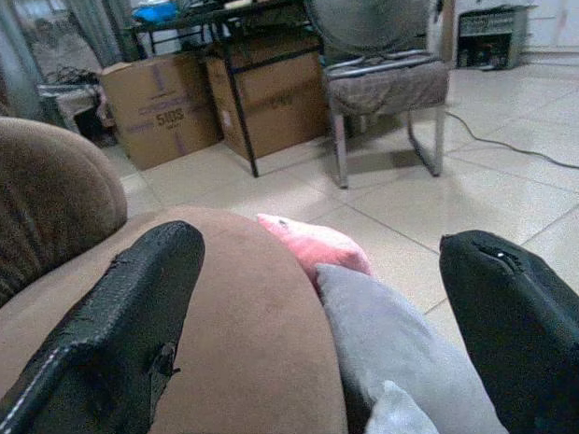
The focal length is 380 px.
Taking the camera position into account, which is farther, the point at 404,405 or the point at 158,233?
the point at 404,405

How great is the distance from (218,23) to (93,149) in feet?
2.93

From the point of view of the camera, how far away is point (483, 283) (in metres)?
0.08

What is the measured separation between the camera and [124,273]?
0.230 feet

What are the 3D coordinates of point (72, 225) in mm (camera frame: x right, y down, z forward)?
(-408, 16, 719)

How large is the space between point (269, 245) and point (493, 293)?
0.58m

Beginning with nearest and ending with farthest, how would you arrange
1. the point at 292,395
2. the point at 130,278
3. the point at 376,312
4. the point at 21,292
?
the point at 130,278, the point at 292,395, the point at 376,312, the point at 21,292

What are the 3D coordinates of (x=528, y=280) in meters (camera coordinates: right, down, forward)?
(0.045, 0.012, 0.073)

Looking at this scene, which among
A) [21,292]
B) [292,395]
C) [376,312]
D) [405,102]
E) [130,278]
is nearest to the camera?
[130,278]

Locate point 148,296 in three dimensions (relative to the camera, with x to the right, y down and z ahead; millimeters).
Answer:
(-25, 14, 69)

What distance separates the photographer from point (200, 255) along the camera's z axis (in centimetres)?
10.6

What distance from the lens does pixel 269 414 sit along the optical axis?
372 mm

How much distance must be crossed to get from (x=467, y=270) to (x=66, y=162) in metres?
0.78

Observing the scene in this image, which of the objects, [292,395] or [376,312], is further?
[376,312]

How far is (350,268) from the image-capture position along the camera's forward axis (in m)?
0.63

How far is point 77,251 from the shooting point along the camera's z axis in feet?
2.41

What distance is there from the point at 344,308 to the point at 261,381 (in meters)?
0.18

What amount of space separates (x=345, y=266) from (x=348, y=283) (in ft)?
0.16

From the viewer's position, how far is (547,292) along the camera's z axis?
70mm

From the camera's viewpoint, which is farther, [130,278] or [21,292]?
[21,292]

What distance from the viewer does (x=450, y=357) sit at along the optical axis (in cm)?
54.9

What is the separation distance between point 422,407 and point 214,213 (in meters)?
0.49

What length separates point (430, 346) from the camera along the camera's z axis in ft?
1.72
